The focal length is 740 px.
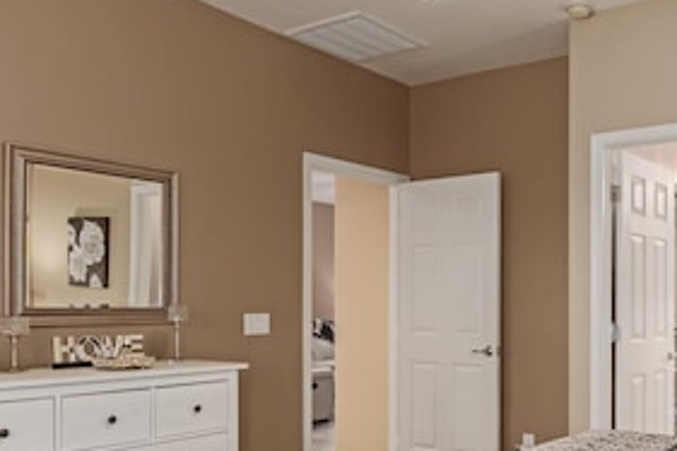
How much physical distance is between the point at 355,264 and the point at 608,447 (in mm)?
3358

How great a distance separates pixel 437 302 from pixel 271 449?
144 centimetres

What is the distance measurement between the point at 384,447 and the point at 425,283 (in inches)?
48.3

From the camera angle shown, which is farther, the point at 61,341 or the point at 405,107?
the point at 405,107

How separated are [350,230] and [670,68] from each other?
2659 millimetres

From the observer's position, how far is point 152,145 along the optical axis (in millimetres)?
3788

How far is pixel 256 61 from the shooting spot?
4.29m

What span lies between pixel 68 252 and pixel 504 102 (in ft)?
8.84

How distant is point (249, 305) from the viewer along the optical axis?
411cm

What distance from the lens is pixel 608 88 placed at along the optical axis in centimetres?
372

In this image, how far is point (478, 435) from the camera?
176 inches

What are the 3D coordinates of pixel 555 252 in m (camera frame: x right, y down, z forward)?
(1.33, 0.16, 4.38)

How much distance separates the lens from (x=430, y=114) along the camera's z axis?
5.13 m

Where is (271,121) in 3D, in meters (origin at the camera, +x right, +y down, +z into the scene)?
(-0.34, -0.56, 4.33)

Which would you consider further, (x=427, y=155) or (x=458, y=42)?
(x=427, y=155)

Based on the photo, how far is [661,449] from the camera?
220cm

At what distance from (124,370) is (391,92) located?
2730 millimetres

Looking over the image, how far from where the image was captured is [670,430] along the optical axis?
4470 millimetres

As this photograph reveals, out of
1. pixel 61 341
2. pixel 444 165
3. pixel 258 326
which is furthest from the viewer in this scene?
pixel 444 165

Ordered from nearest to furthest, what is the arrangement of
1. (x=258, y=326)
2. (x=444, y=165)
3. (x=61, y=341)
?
(x=61, y=341) → (x=258, y=326) → (x=444, y=165)

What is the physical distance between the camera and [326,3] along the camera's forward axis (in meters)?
3.94

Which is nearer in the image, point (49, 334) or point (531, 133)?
point (49, 334)

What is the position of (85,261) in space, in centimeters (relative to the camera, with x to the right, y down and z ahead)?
(-107, 18, 351)
